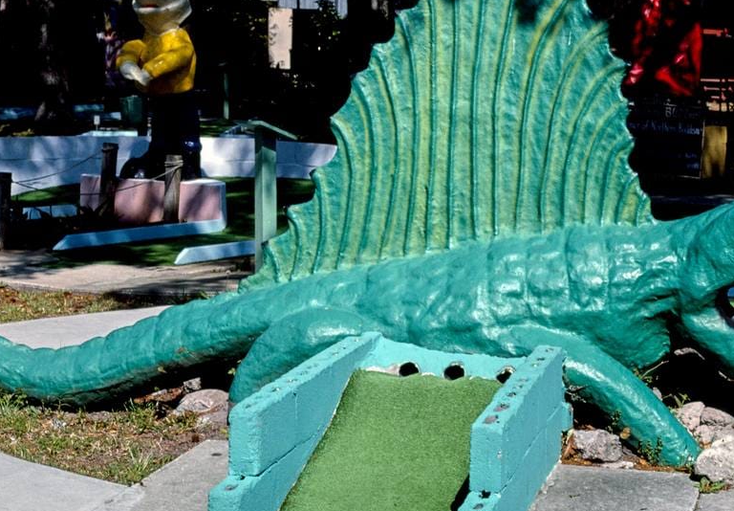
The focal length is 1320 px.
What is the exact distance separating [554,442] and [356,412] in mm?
917

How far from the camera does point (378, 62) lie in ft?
22.4

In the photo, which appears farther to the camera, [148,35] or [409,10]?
[148,35]

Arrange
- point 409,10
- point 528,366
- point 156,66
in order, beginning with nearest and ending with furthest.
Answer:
point 528,366 < point 409,10 < point 156,66

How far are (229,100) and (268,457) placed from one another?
2089 cm

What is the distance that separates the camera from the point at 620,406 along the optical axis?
20.1 ft

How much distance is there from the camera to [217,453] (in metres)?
6.39

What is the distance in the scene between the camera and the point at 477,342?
20.9 ft

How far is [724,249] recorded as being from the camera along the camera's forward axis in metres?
6.04

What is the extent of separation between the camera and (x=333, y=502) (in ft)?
17.7

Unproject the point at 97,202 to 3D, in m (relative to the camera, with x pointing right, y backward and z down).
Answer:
(-2.87, -14.25, -0.56)

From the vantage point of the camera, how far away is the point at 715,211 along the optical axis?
20.5 ft

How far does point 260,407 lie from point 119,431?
6.72ft

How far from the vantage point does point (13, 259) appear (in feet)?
40.5

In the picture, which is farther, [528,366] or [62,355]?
[62,355]

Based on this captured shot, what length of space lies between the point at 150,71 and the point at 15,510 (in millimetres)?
8778

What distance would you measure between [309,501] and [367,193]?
1955 millimetres

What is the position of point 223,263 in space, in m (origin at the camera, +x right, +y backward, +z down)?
(-1.32, -12.22, 0.08)

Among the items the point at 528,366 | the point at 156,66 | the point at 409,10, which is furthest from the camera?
the point at 156,66

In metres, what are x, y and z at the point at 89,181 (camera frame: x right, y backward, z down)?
(-3.00, -14.49, -0.80)

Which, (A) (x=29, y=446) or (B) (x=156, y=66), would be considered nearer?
(A) (x=29, y=446)

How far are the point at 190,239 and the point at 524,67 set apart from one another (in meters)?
7.52

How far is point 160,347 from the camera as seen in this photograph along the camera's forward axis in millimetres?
6901
